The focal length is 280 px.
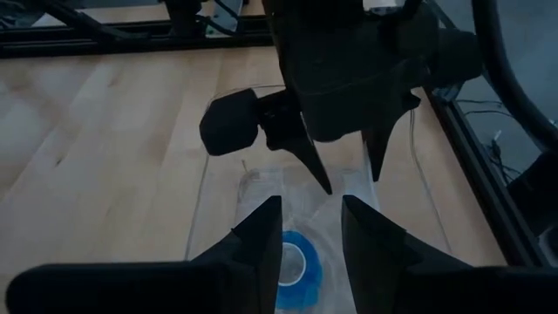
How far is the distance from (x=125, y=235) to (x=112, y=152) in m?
0.124

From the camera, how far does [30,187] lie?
32.8 centimetres

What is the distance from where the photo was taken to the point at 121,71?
18.36 inches

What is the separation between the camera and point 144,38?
0.482m

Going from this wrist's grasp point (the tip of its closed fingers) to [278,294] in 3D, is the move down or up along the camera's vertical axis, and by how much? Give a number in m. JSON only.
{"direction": "down", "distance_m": 0.074}

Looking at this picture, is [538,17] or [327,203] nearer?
[327,203]

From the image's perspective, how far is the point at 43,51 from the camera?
19.71 inches

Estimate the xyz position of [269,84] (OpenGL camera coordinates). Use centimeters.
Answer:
(-1.8, 11.2, -42.4)

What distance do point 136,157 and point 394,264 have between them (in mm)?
352

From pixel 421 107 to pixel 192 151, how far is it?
0.999 feet

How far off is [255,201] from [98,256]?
0.159m

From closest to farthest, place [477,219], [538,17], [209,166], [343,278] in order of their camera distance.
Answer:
[343,278] < [477,219] < [209,166] < [538,17]

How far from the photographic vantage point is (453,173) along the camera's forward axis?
31.2 cm

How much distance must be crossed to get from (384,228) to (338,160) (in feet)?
0.848

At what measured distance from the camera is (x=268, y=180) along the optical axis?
0.317 metres

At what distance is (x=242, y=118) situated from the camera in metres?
0.188

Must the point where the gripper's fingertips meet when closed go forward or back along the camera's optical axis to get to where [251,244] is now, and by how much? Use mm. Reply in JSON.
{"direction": "back", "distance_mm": 42}

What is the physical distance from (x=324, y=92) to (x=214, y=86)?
1.092ft

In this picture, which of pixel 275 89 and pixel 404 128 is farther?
pixel 275 89

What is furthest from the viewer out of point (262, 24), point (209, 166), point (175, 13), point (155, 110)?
point (262, 24)

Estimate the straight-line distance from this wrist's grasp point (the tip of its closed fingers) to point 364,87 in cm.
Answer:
6.0

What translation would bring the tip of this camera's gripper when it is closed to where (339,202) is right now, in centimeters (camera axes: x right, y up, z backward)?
(5.0, -2.7, -18.7)

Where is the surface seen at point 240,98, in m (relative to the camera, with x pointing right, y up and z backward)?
(-0.030, 0.043, -0.204)

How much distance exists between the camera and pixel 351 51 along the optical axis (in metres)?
0.136

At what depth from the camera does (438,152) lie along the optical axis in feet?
1.086

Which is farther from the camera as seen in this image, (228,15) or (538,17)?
(538,17)

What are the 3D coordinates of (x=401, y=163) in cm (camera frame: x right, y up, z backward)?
(13.7, -0.5, -32.3)
